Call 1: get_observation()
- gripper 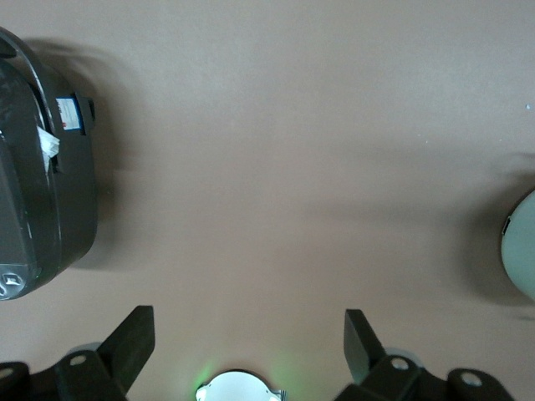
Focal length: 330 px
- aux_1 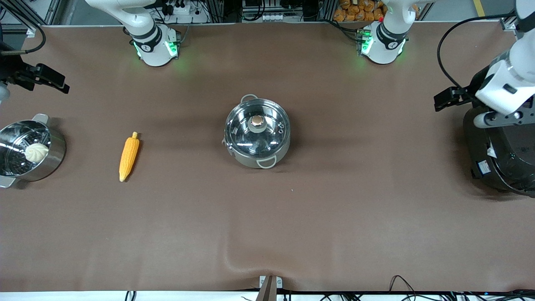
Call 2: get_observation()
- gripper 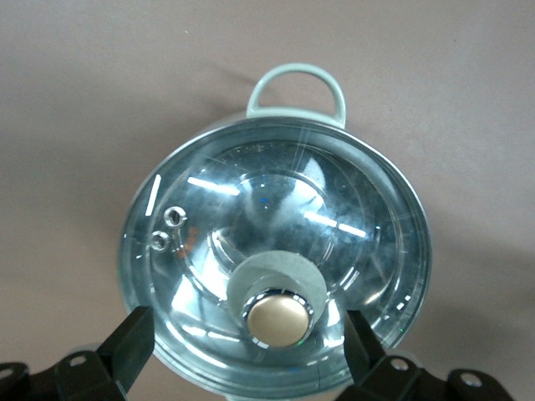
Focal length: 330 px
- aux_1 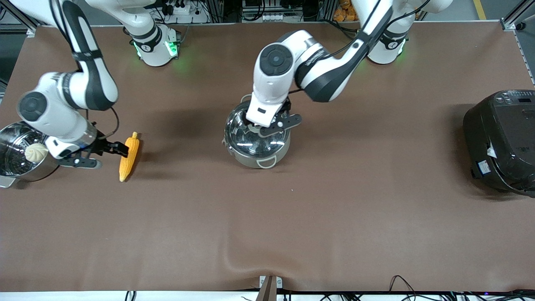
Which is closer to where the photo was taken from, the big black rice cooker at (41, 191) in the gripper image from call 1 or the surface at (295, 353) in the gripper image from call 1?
the big black rice cooker at (41, 191) in the gripper image from call 1

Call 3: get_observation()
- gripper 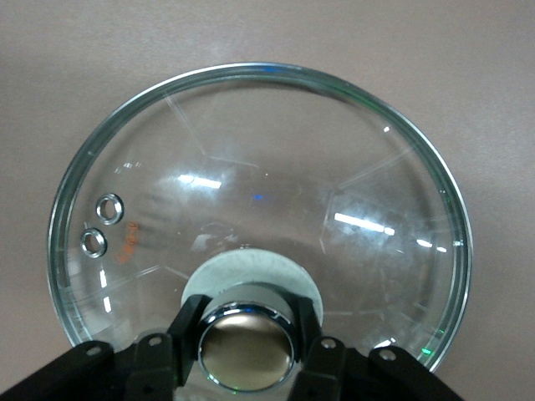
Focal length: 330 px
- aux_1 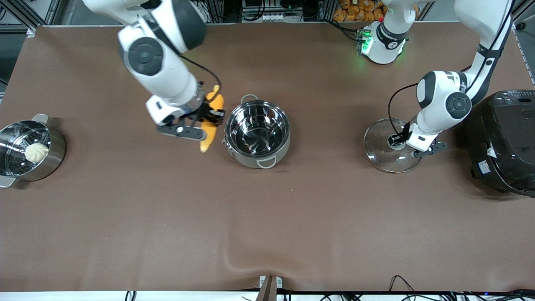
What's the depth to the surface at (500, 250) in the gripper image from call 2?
approximately 40.0 centimeters

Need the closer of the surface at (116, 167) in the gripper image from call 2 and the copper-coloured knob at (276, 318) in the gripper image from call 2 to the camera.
the copper-coloured knob at (276, 318) in the gripper image from call 2

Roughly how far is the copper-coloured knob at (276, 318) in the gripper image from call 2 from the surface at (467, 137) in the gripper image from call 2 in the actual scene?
approximately 31.2 centimeters

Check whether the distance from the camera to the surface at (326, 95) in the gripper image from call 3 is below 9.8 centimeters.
no

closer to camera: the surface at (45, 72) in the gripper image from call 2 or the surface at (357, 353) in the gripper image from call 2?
the surface at (357, 353) in the gripper image from call 2

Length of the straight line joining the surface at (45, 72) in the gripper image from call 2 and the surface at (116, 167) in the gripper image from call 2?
approximately 11.5 centimeters

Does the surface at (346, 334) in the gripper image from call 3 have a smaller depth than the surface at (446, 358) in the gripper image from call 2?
yes

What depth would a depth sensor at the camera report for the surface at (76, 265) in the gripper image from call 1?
approximately 65.2 centimeters

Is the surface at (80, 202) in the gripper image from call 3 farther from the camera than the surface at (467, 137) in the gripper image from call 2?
no

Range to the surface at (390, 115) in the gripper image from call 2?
approximately 35.3 centimeters

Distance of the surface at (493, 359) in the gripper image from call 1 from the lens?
approximately 65.3 centimeters

